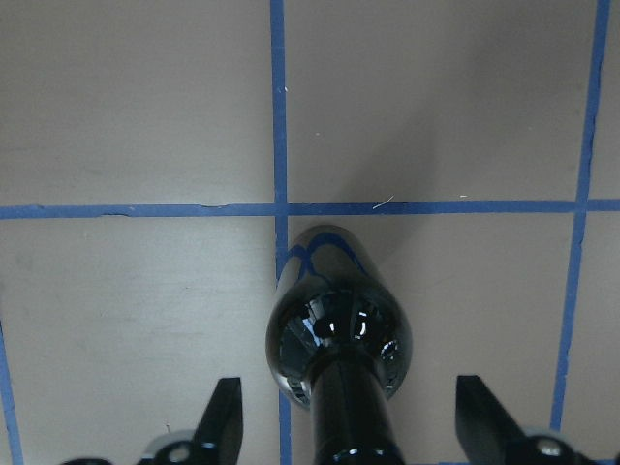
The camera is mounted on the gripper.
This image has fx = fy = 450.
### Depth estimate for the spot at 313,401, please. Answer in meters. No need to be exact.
0.18 m.

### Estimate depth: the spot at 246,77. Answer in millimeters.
337 mm.

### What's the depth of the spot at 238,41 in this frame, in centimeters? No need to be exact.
33 cm.

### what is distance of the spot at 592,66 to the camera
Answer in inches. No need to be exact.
13 in.

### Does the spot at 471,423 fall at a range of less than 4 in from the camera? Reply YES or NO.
NO.

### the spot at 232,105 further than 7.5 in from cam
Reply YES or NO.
YES.

